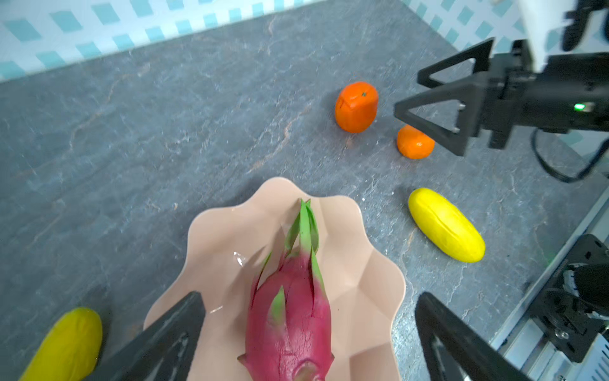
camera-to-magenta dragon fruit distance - 18.9cm
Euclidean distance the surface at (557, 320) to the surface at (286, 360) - 36.5cm
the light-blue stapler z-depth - not in view
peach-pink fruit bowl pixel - (362, 264)
